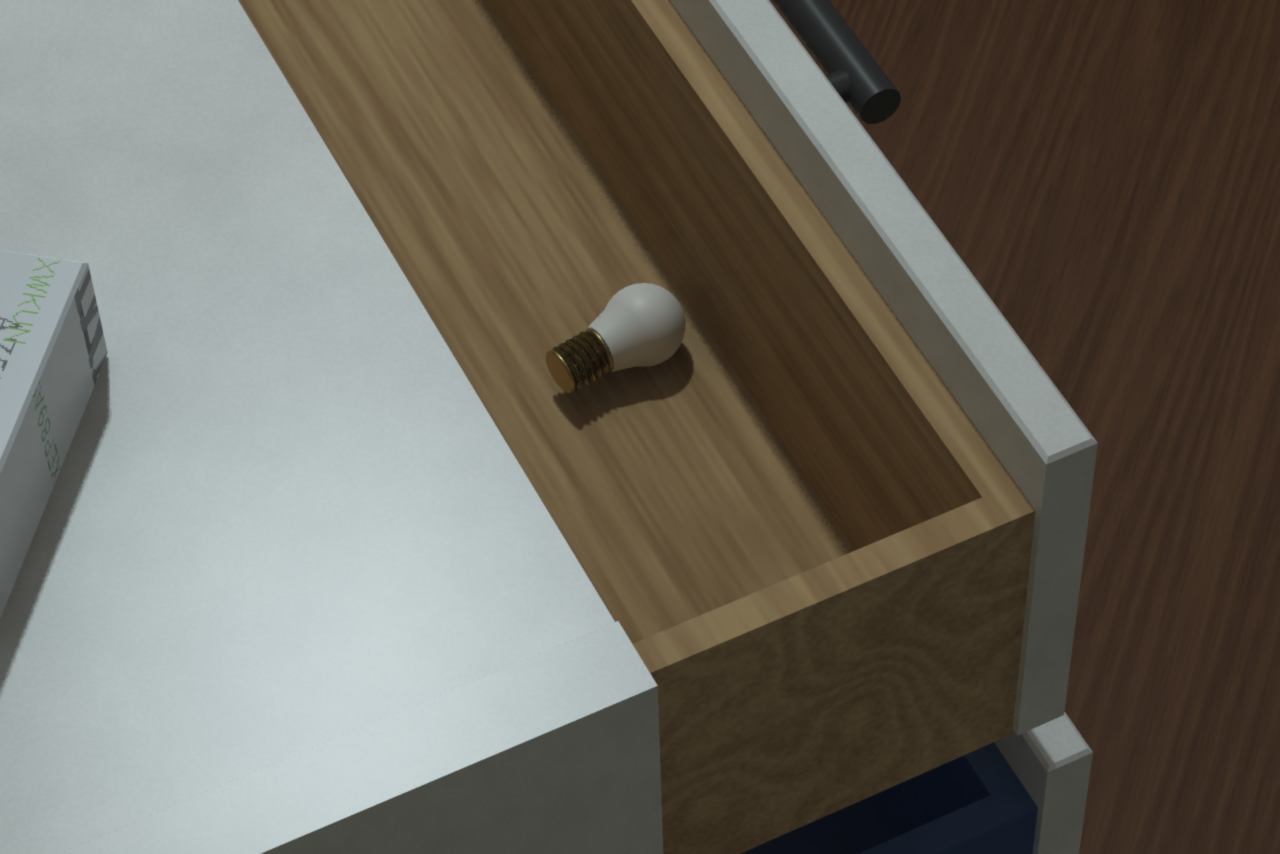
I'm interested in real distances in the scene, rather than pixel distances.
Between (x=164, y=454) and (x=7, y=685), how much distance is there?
6.0cm

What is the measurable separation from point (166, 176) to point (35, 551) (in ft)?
0.324

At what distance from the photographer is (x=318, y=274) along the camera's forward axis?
0.725 metres

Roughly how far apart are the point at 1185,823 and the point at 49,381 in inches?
30.21

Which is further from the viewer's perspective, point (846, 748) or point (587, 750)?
point (846, 748)

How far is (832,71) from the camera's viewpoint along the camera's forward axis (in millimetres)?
850

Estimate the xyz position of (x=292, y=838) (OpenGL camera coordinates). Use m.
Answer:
(-0.063, -0.074, -0.640)

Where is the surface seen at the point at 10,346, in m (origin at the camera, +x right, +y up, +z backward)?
(-0.120, 0.015, -0.677)

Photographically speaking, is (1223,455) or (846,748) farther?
(1223,455)

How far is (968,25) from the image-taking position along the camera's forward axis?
1.627 m

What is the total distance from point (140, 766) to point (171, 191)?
0.143 m

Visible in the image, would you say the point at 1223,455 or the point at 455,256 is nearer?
the point at 455,256

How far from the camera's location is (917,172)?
5.153 feet

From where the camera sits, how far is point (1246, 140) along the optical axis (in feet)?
5.177

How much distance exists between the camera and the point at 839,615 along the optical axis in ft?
2.374

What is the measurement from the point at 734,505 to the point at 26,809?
23.5 centimetres

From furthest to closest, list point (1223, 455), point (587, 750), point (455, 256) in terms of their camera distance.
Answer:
point (1223, 455) > point (455, 256) > point (587, 750)

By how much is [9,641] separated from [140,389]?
0.064 metres

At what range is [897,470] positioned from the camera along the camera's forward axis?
0.774 metres

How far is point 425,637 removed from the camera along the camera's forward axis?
667 millimetres

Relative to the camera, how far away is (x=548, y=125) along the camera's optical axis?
909mm

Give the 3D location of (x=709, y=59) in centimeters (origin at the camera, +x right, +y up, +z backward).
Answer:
(1.6, 8.4, -81.2)

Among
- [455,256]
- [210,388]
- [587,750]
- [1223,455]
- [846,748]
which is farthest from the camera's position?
[1223,455]
